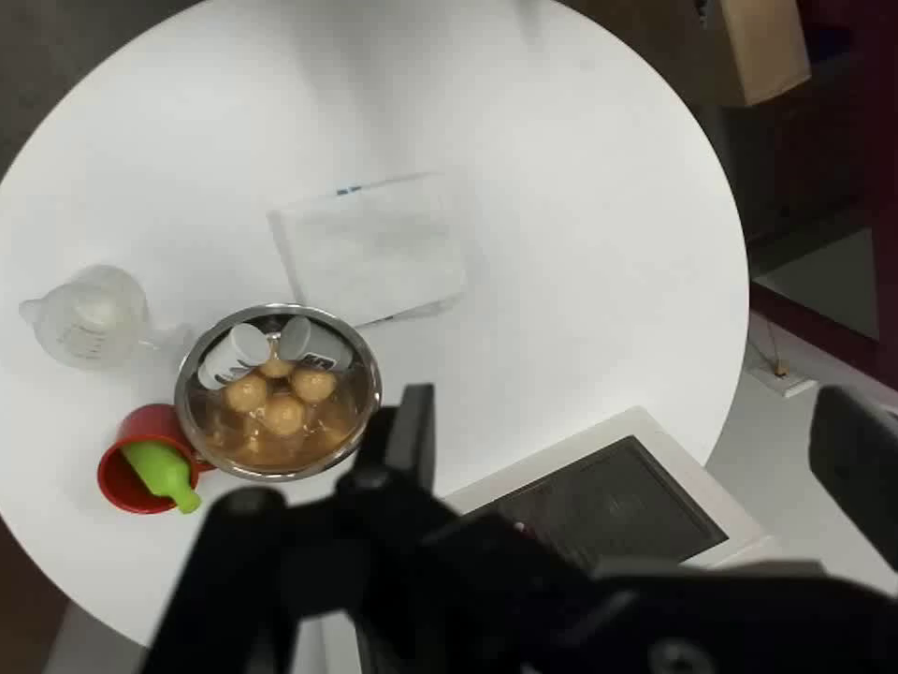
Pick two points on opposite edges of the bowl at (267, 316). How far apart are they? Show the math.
Physical size ≈ 19.4 cm
Edge pixels: (174, 392), (381, 392)
Size in the image = 381 − 174 = 207 px
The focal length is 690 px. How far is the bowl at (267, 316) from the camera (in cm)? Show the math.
Depth = focal length × physical size / size in the image = 690 × 19.4 / 207 = 64.7 cm
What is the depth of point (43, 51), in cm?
126.1
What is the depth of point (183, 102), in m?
0.62
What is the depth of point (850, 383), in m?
1.19
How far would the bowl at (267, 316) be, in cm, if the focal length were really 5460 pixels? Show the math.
Depth = focal length × physical size / size in the image = 5460 × 19.4 / 207 = 511.7 cm
